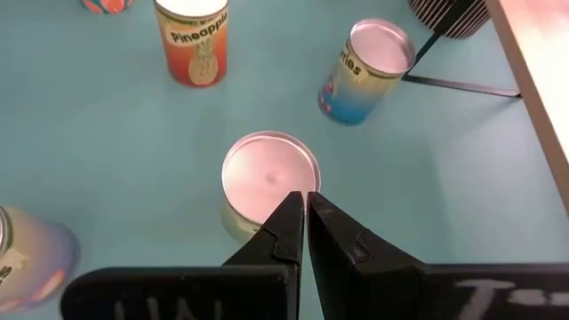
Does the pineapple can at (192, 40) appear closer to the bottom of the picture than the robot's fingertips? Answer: no
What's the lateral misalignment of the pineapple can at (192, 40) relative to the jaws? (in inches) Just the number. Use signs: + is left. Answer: +3.7
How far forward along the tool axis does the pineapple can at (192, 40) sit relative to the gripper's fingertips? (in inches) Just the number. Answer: 7.4
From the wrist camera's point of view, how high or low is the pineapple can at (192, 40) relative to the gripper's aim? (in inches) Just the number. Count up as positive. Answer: +2.5
